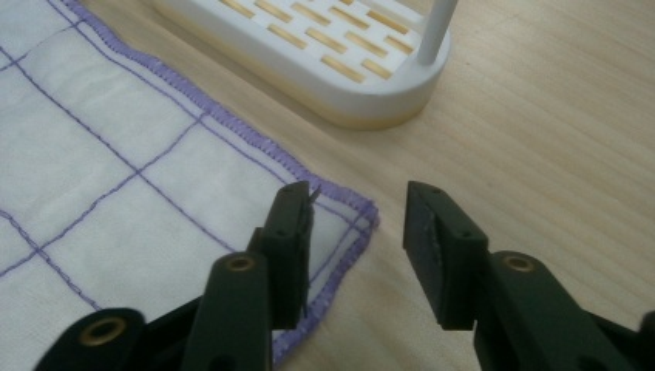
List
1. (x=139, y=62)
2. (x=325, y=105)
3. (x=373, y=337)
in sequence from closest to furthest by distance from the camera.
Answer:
(x=373, y=337), (x=325, y=105), (x=139, y=62)

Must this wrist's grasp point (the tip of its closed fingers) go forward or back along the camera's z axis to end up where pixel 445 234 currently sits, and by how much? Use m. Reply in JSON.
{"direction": "back", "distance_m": 0.037}

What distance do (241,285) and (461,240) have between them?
0.148ft

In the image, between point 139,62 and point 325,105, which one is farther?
point 139,62

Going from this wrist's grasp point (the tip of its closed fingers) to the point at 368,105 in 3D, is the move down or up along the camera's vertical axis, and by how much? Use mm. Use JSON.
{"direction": "up", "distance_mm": 37}

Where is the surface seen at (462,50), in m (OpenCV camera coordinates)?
(0.068, -0.067, 0.167)

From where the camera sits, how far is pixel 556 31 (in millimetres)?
172

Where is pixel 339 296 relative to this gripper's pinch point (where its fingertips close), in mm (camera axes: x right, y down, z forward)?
(-4, 34, 11)

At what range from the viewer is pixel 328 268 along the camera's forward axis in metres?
0.127

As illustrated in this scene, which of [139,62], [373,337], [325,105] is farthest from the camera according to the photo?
[139,62]

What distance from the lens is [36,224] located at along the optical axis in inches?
5.31

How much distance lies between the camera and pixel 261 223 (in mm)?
133

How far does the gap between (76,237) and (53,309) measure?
0.027m

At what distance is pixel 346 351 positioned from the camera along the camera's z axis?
116 mm

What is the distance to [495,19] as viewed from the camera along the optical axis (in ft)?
0.576

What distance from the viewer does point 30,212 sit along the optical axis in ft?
0.448

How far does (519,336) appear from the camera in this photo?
0.174ft

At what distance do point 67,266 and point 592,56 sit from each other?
254 mm

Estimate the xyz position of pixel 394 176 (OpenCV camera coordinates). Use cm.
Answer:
(2.8, -0.3, 14.1)

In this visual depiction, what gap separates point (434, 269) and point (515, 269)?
0.019 m

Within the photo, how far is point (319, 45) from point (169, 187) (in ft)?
0.297

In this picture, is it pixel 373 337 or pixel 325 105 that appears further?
pixel 325 105

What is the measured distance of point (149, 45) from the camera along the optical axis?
170 millimetres

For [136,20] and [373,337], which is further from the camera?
[136,20]

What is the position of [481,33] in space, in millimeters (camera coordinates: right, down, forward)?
(79, -78, 172)

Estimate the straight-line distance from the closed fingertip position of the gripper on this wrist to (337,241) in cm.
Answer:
2.4

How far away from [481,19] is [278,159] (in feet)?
0.430
